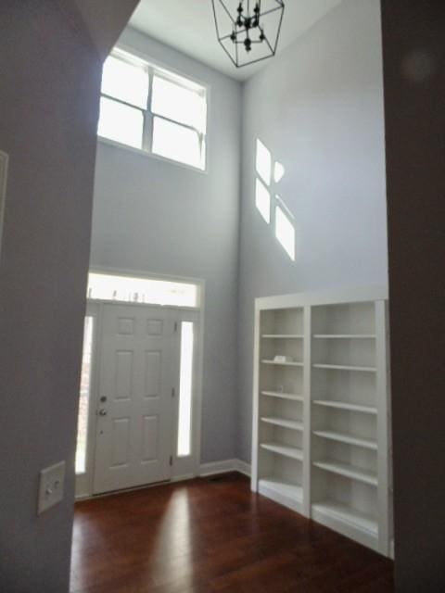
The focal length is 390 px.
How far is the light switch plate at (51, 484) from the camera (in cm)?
119.8
